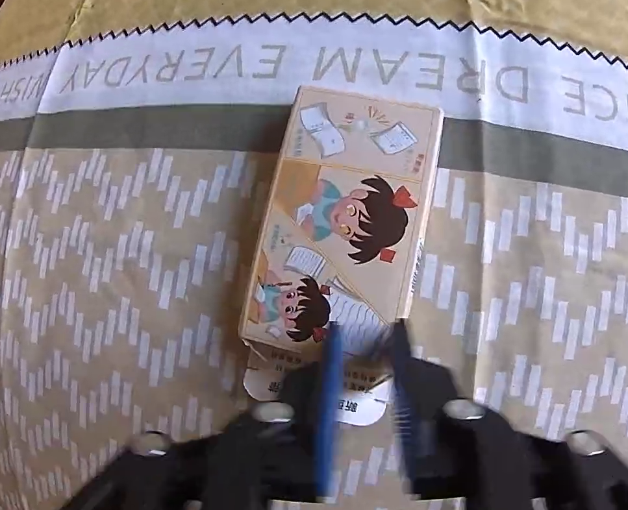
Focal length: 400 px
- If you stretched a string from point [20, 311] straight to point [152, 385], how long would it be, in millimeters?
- 100mm
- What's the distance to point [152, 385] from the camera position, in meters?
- 0.160m
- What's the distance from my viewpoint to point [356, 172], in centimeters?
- 12.7cm
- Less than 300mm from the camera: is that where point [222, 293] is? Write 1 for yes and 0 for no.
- 1
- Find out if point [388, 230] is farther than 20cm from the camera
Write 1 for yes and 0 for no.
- 0
